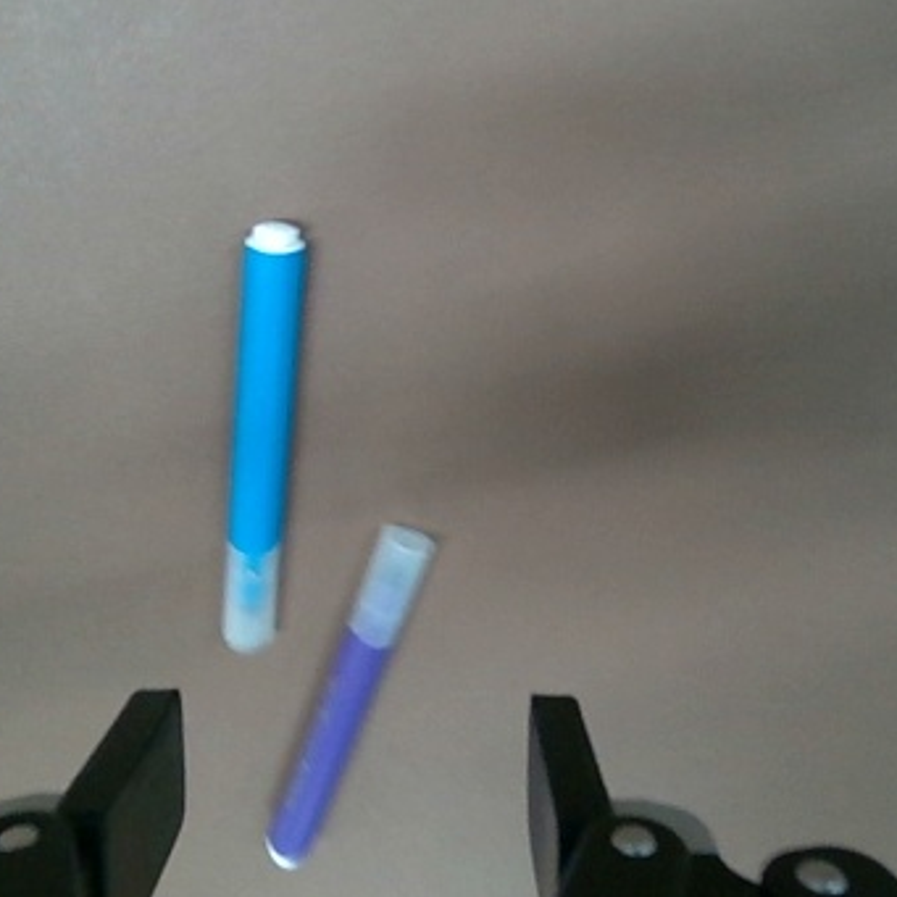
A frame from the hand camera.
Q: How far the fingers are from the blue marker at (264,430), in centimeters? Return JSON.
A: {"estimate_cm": 14.2}
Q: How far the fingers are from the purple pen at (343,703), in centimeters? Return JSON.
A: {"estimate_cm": 17.0}
